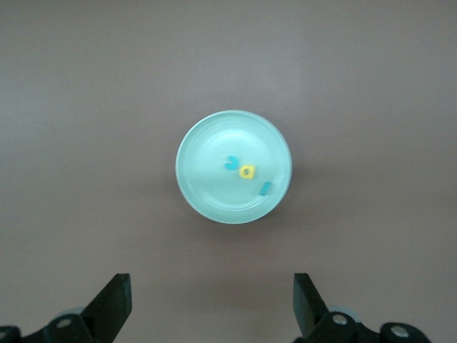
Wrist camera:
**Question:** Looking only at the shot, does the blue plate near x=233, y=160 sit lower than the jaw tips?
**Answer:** no

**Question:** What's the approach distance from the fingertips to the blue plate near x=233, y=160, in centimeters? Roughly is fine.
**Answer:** 33 cm

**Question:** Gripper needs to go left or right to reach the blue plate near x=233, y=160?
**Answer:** right

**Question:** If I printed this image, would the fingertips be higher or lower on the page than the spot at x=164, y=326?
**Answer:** higher

